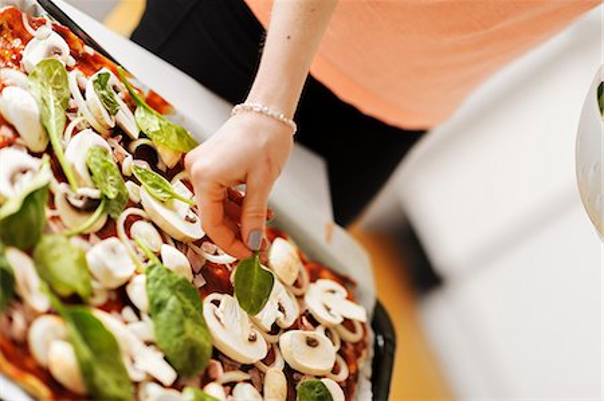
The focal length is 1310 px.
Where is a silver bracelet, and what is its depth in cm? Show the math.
Position in the image: (265, 113)
Opposite edges: (236, 105), (297, 126)
Apparent span = sqrt((297 - 236)^2 + (126 - 105)^2) = 65 px
Actual span ≈ 5.8 cm
Distance from the camera = focal length * actual span / apparent span = 1310 * 5.8 / 65 = 116.9 cm
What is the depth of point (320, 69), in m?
1.532
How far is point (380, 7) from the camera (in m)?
1.420
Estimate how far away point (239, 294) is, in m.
1.291
